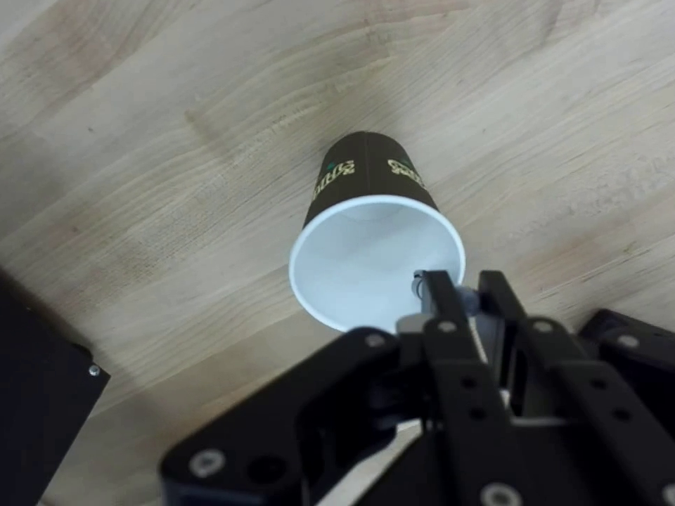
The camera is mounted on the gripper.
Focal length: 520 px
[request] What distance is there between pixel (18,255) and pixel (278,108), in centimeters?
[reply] 23.3 cm.
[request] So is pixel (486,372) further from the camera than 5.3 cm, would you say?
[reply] Yep.
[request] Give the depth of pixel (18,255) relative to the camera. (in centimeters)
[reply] 40.3 cm.
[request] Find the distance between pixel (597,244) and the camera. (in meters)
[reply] 0.369 m.
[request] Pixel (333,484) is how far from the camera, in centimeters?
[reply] 11.0 cm.
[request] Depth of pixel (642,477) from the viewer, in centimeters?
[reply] 7.0 cm.
